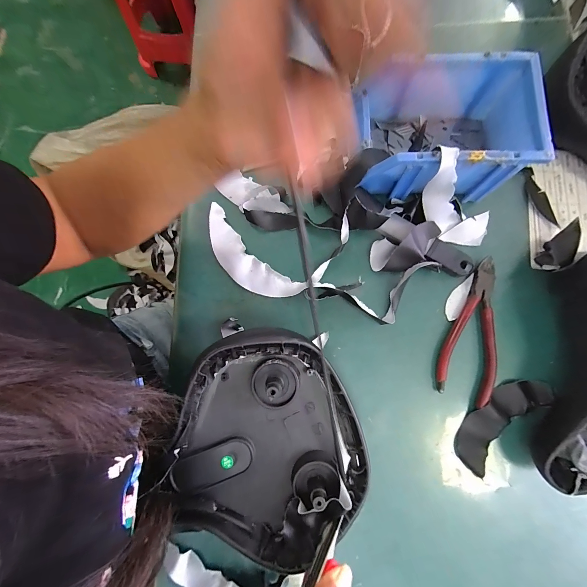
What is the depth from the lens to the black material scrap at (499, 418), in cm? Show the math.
Edge pixels: (544, 383), (466, 468)
Real size parallel to the image plane ≈ 11.6 cm
Size in pixels = √((544 − 466)² + (468 − 383)²) = 115 px
Focal length ≈ 280 px
Depth = focal length × real size ÷ size in pixels = 280 × 11.6 ÷ 115 = 28.2 cm
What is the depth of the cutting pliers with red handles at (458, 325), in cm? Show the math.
Edge pixels: (479, 263), (479, 409)
Real size parallel to the image plane ≈ 15.5 cm
Size in pixels = 409 − 263 = 146 px
Depth = focal length × real size ÷ size in pixels = 280 × 15.5 ÷ 146 = 29.7 cm
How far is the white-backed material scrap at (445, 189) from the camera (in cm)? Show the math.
Edge pixels: (440, 147), (483, 238)
Real size parallel to the image plane ≈ 10.8 cm
Size in pixels = √((483 − 440)² + (238 − 147)²) = 101 px
Depth = focal length × real size ÷ size in pixels = 280 × 10.8 ÷ 101 = 29.9 cm
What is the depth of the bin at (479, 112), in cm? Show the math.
Edge pixels: (358, 126), (550, 126)
Real size parallel to the image plane ≈ 20.7 cm
Size in pixels = 550 − 358 = 192 px
Depth = focal length × real size ÷ size in pixels = 280 × 20.7 ÷ 192 = 30.2 cm
